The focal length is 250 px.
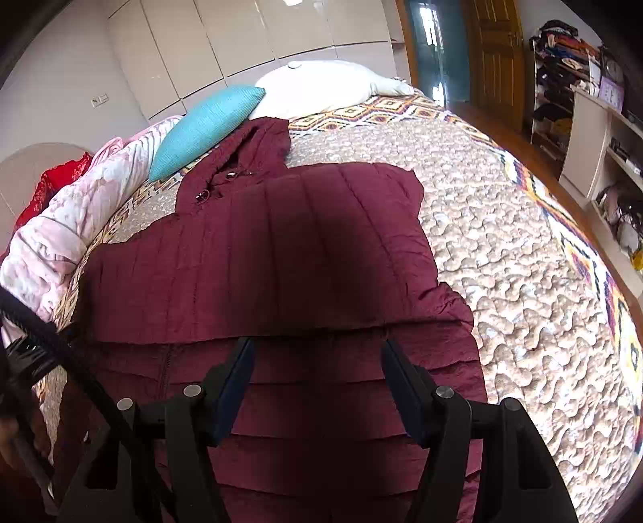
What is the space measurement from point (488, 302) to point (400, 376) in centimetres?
12.8

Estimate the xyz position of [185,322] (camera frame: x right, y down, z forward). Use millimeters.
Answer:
(-111, 38, 184)

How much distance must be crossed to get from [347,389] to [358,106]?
70.8 cm

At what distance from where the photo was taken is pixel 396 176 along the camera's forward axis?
215 millimetres

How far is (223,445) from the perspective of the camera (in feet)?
0.415

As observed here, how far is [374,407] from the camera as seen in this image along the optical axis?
124 mm

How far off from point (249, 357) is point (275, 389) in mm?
56

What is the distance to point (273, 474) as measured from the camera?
111 millimetres

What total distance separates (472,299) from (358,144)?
335 mm

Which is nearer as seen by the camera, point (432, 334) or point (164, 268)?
point (432, 334)

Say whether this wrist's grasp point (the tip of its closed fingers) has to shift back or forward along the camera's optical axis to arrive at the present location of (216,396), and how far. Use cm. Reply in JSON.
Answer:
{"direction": "back", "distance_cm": 5.8}

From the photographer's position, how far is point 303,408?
13.4 centimetres

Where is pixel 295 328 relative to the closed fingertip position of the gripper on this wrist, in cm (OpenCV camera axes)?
(-1.6, -0.2, 3.4)

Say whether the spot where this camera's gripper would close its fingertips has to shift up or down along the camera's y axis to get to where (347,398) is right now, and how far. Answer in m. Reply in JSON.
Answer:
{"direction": "down", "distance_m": 0.034}

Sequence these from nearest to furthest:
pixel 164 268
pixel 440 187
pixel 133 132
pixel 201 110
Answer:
pixel 164 268 → pixel 440 187 → pixel 201 110 → pixel 133 132

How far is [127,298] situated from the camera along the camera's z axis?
210 mm

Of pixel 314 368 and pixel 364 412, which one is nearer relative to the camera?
pixel 364 412

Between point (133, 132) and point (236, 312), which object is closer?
point (236, 312)

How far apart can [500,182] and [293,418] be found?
35.0 centimetres

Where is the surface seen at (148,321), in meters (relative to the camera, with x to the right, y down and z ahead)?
(-0.160, 0.041, 0.190)

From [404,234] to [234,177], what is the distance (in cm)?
24.3

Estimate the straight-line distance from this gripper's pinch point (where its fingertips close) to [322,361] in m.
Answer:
0.027

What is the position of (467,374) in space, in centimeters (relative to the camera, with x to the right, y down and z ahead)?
(8.8, 5.7, 11.8)

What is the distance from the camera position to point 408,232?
18.3 cm

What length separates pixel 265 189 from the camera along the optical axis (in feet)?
0.748

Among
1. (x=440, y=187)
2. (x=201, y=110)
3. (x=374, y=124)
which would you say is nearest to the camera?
(x=440, y=187)

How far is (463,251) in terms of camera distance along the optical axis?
0.644 feet
